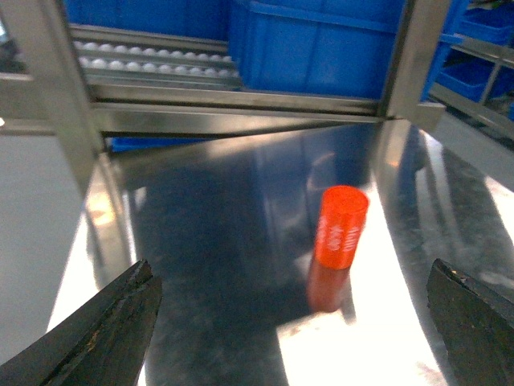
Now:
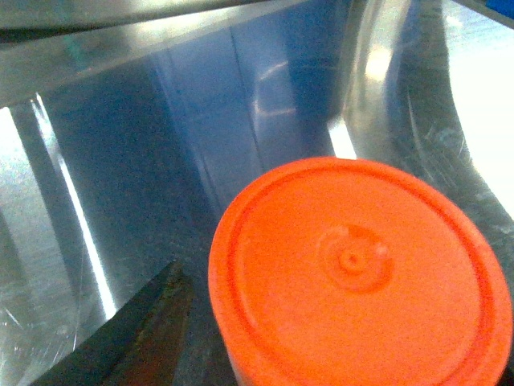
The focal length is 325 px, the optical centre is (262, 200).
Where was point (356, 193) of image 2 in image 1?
[361, 195]
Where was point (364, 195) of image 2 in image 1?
[362, 196]
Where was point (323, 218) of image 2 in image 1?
[353, 199]
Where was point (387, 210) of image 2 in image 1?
[367, 199]
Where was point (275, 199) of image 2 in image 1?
[344, 195]
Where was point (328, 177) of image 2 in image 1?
[355, 192]
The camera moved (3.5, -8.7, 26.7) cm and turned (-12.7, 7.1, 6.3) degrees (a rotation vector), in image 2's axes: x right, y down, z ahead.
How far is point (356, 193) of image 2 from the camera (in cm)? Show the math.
Match in image 1: (361, 195)
Lens distortion: small
With the camera's turn undone = (361, 195) rotated by (12.7, -7.1, -6.3) degrees = (316, 114)
Parallax in y = 114 − 193 = -79 px
Pixels from centre = 114 − 200 = -86 px
Depth = (focal length × move down − pixels from centre × move ahead) / parallax = (325 × (-8.7) − (-86) × 26.7) / (-79) = (-2827.5 − (-2296.2)) / (-79) = -531.3 / (-79) = 6.7 cm
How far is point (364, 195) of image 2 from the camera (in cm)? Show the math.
Match in image 1: (362, 196)
Lens distortion: small
With the camera's turn undone = (362, 196) rotated by (12.7, -7.1, -6.3) degrees = (317, 115)
Parallax in y = 115 − 195 = -80 px
Pixels from centre = 115 − 200 = -85 px
Depth = (focal length × move down − pixels from centre × move ahead) / parallax = (325 × (-8.7) − (-85) × 26.7) / (-80) = (-2827.5 − (-2269.5)) / (-80) = -558 / (-80) = 7.0 cm
